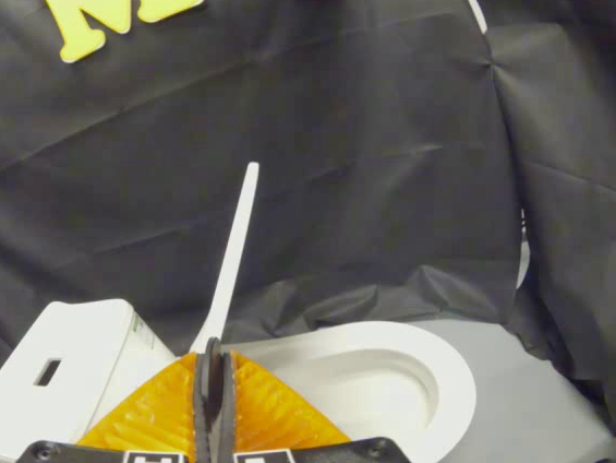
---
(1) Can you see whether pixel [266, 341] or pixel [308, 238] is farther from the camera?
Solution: pixel [308, 238]
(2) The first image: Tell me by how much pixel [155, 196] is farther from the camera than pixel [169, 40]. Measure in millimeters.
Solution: roughly 234 millimeters
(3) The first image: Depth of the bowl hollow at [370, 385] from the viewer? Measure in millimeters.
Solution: roughly 470 millimeters
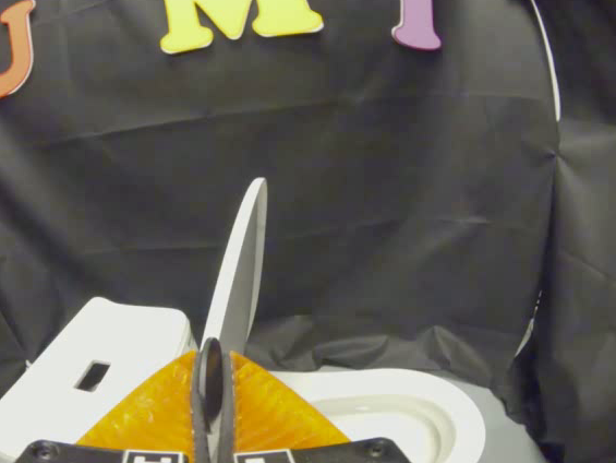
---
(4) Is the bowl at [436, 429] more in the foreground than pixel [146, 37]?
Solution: yep
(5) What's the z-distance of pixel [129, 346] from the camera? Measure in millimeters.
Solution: roughly 430 millimeters
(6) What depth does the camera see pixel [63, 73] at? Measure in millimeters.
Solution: roughly 706 millimeters
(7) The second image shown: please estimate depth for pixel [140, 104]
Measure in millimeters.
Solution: roughly 785 millimeters
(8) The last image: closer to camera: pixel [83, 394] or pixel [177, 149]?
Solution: pixel [83, 394]
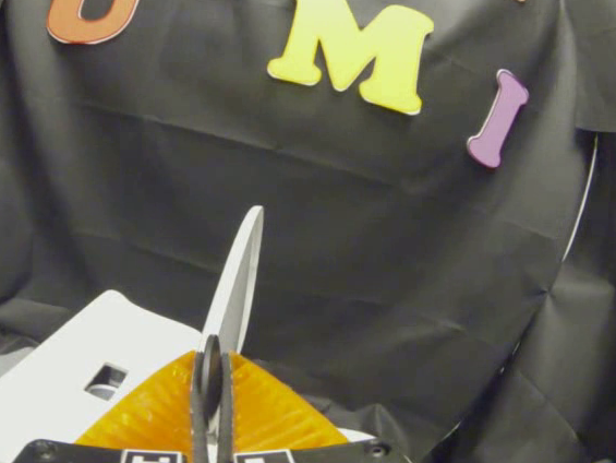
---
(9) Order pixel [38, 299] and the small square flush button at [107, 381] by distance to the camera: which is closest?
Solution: the small square flush button at [107, 381]
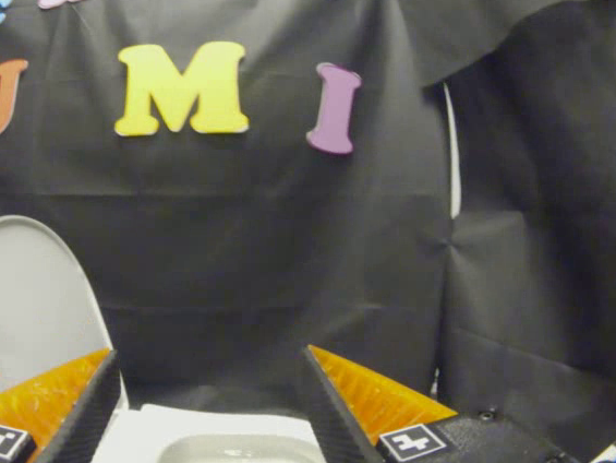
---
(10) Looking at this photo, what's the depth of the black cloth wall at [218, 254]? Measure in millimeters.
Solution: roughly 1027 millimeters
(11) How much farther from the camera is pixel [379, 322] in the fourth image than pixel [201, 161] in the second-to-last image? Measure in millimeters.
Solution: 248 millimeters
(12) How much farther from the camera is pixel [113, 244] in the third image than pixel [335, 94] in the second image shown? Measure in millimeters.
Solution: 131 millimeters
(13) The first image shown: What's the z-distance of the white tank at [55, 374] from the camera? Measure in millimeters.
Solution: roughly 357 millimeters
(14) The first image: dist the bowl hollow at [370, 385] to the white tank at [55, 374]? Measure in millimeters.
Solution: roughly 455 millimeters
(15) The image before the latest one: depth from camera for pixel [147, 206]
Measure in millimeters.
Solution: roughly 919 millimeters
